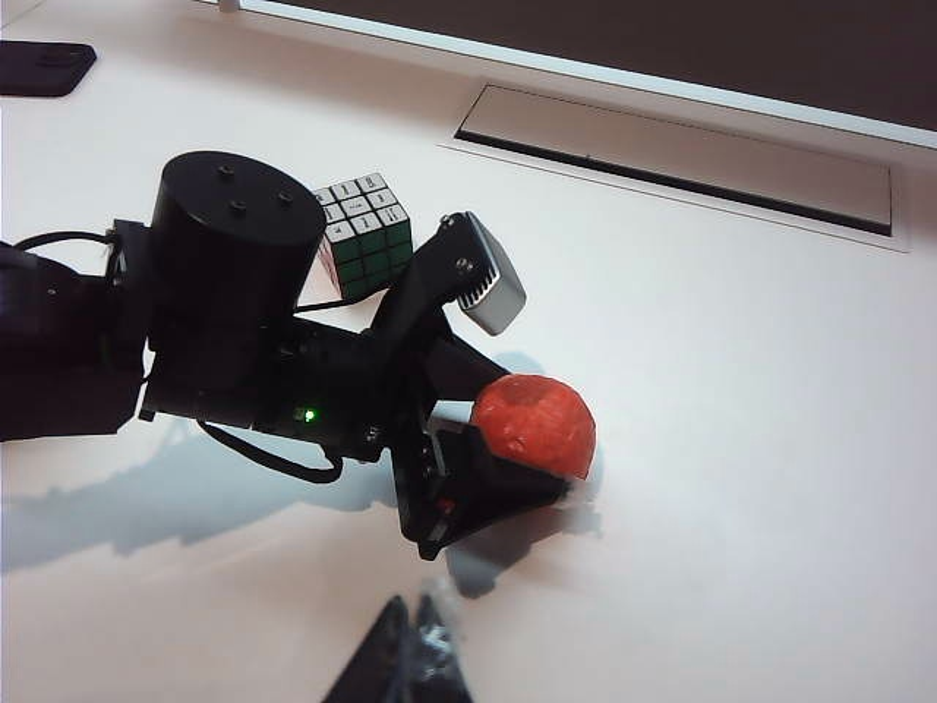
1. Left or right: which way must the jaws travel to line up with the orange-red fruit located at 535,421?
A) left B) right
B
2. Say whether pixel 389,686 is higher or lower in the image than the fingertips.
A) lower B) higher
A
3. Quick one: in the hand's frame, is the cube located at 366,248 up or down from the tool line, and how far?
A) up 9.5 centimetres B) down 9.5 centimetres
B
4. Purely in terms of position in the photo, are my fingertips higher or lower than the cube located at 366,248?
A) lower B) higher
A
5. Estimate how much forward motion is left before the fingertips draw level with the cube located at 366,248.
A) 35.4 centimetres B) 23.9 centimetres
A
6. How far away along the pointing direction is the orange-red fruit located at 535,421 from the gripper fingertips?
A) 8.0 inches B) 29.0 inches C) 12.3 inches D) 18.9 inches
A
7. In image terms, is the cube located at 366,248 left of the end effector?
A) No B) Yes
B
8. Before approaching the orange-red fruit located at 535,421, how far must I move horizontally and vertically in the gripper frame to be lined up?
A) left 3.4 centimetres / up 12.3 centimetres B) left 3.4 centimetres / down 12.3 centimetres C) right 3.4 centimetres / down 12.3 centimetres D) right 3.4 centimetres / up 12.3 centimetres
C
